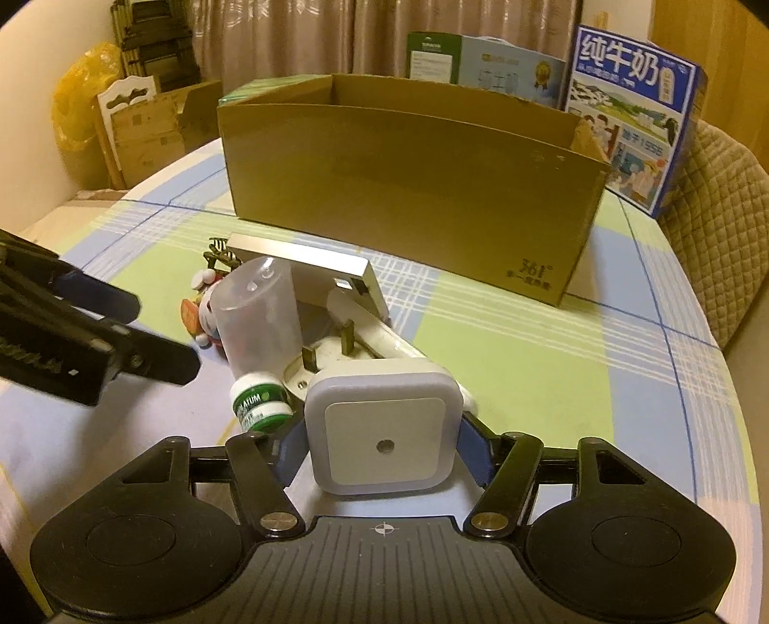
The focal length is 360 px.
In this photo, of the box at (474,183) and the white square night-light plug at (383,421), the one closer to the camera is the white square night-light plug.
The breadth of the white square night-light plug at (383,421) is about 6 cm.
